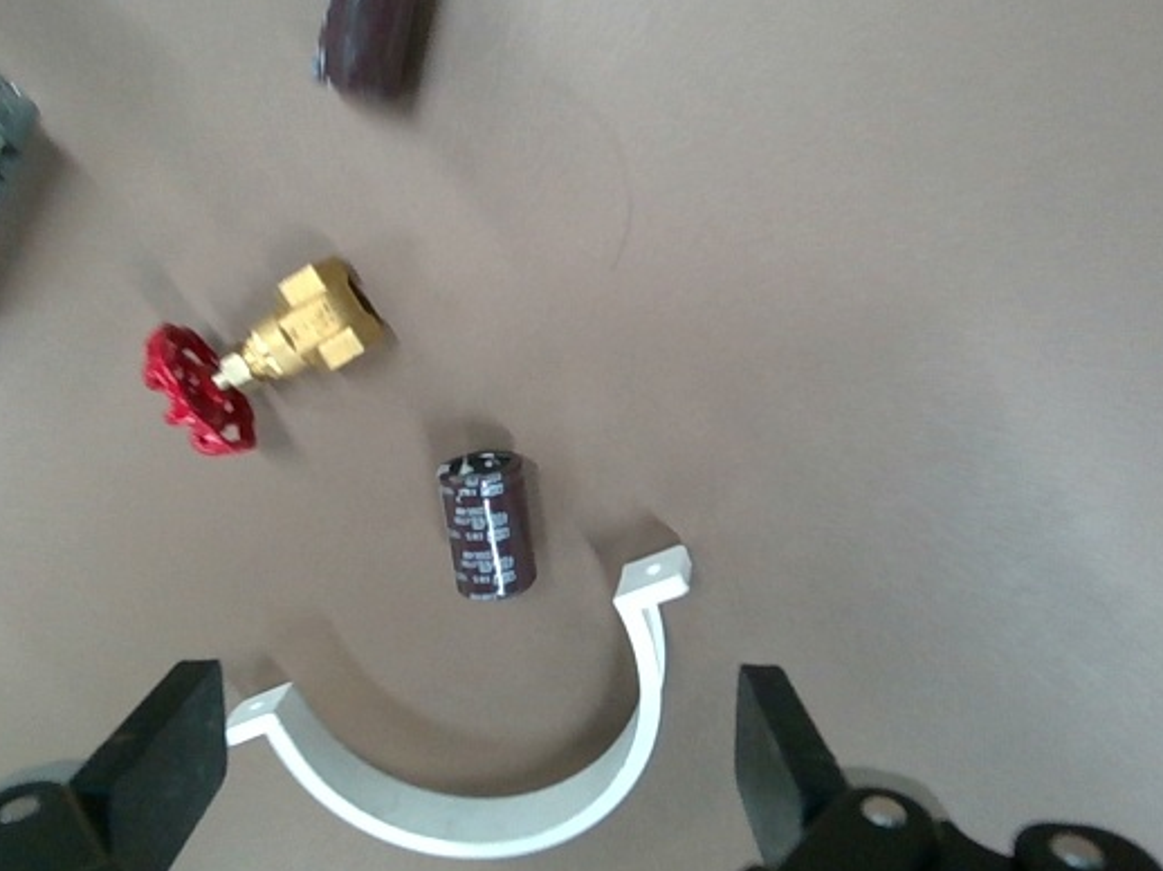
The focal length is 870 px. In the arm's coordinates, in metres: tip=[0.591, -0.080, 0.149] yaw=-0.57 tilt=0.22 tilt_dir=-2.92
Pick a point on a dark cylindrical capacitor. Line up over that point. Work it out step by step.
Dark cylindrical capacitor: at (486, 486)
Going straight down, the gripper lands at: (574, 448)
Gap right in the image ≈ -0.028 m
Gap up in the image ≈ -0.007 m
Image right, in the arm's axes = (cos(yaw), sin(yaw)) = (cos(-0.57), sin(-0.57)) = (0.842, -0.540)
Image up, in the arm's axes = (-sin(yaw), cos(yaw)) = (0.540, 0.842)
Move = gap right * image right + gap up * image up = -0.028 * (0.842, -0.540) + (-0.007) * (0.540, 0.842) = (-0.027, 0.009) m
Goal = tip + move = (0.591, -0.080) + (-0.027, 0.009) = (0.564, -0.071) m
Length of the move = sqrt((-0.027)^2 + 0.009^2) = 0.028 m
Already lined up (within 0.02 m)? 0.028 >= 0.02, so no
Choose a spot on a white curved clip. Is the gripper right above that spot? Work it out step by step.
White curved clip: at (461, 827)
Going straight down, the gripper lands at: (574, 448)
Gap right in the image ≈ -0.045 m
Gap up in the image ≈ -0.160 m
Image right, in the arm's axes = (cos(yaw), sin(yaw)) = (cos(-0.57), sin(-0.57)) = (0.842, -0.540)
Image up, in the arm's axes = (-sin(yaw), cos(yaw)) = (0.540, 0.842)
Move = gap right * image right + gap up * image up = -0.045 * (0.842, -0.540) + (-0.160) * (0.540, 0.842) = (-0.124, -0.110) m
Goal = tip + move = (0.591, -0.080) + (-0.124, -0.110) = (0.467, -0.190) m
Length of the move = sqrt((-0.124)^2 + (-0.110)^2) = 0.166 m
Lined up (within 0.02 m)? 0.166 >= 0.02, so no
